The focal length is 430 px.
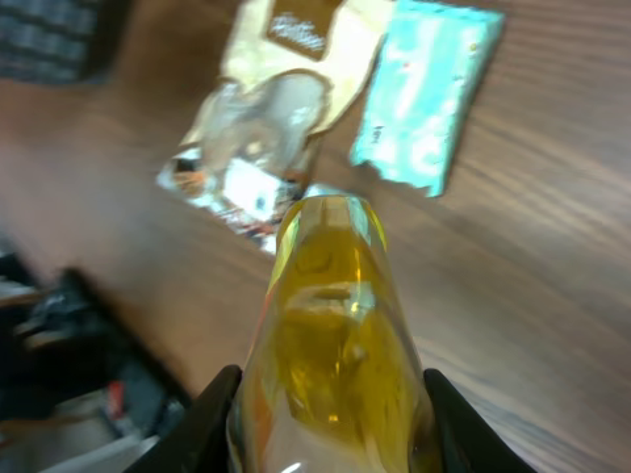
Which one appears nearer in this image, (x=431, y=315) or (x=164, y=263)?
(x=431, y=315)

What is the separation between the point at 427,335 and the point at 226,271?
21.1cm

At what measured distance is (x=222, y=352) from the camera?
17.01 inches

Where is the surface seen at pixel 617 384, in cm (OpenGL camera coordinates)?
(18.3, -9.0, -24.5)

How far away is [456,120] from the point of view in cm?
27.8

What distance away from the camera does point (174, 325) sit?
0.474m

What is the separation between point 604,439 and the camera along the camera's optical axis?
248 millimetres

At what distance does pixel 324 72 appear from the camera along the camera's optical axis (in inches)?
13.83

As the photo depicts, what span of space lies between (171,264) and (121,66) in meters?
0.255

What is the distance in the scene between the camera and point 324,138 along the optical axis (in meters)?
0.364

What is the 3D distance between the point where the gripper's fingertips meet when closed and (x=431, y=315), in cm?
23.1

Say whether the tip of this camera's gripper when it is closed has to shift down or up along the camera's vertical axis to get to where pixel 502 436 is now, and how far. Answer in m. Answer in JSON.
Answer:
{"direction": "down", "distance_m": 0.103}

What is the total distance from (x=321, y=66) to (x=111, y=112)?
320 mm

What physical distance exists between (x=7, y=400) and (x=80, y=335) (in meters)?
0.088

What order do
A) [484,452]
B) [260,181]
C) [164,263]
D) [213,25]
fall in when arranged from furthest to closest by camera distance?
[164,263] > [213,25] > [260,181] > [484,452]

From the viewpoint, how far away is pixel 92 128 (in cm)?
56.5

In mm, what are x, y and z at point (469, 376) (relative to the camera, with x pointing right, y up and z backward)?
(110, -99, -295)

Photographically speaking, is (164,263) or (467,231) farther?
(164,263)

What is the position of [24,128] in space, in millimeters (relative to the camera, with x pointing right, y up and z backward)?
(-438, 164, -670)

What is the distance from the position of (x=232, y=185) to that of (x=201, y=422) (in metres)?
0.322

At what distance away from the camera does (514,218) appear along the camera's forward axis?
0.278 m

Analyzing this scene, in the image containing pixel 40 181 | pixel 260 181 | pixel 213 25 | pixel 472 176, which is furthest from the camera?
pixel 40 181

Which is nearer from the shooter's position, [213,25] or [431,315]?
[431,315]

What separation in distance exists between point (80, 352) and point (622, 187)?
1.659ft

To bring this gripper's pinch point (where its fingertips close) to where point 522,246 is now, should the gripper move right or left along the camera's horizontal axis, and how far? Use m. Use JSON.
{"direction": "right", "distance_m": 0.132}

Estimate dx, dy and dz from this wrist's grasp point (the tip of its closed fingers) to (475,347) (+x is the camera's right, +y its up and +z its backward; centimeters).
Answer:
(10.6, -4.4, -19.7)

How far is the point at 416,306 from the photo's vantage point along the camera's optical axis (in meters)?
0.317
